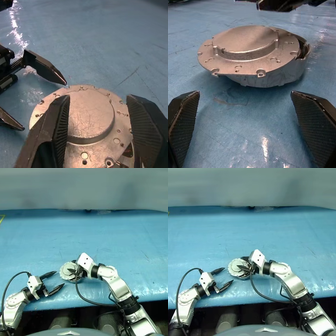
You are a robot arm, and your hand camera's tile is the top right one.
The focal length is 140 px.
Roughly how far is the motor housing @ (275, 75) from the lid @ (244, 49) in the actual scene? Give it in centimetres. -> 3.3 cm
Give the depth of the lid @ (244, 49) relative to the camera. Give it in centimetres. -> 11.3 cm
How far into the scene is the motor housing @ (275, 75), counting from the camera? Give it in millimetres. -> 111 mm
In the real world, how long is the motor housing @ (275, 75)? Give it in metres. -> 0.102 m
